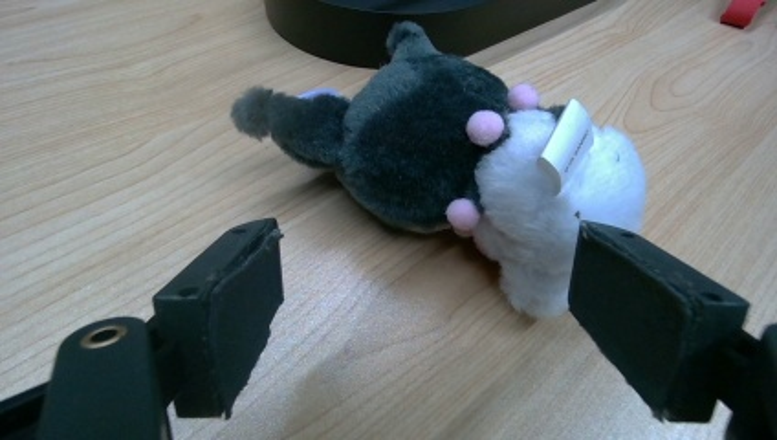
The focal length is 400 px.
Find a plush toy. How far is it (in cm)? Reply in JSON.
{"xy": [429, 145], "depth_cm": 12.0}
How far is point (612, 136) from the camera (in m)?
0.108
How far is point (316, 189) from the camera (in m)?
0.161
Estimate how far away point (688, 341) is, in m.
0.062
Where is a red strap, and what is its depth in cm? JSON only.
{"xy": [741, 19], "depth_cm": 27.4}
